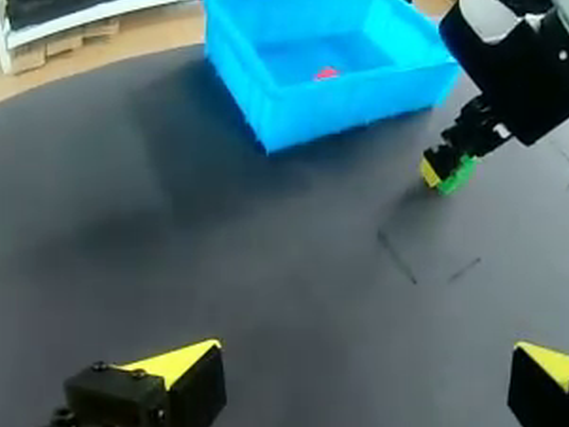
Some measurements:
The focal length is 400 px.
If you measured straight from pixel <86, 165> to pixel <511, 131> with a ruler, what would you get (cm)?
=> In the real scene, pixel <86, 165> and pixel <511, 131> are separated by 32.4 centimetres, point to point.
Please identify which of pixel <511, 131> and pixel <331, 36> is nearest the camera.
=> Out of pixel <511, 131> and pixel <331, 36>, closest to the camera is pixel <511, 131>.
What's the depth of pixel <235, 235> in this frame (cm)?
=> Relative to the camera, pixel <235, 235> sits at a depth of 28.8 centimetres.
Of pixel <82, 23> and pixel <305, 384>, which is a longer way from the camera?
=> Comparing pixel <82, 23> with pixel <305, 384>, the object at greater depth is pixel <82, 23>.
Length of the straight line joining pixel <331, 36> and pixel <82, 23> (cm)?
=> Measured point to point, pixel <331, 36> and pixel <82, 23> are 150.2 centimetres apart.
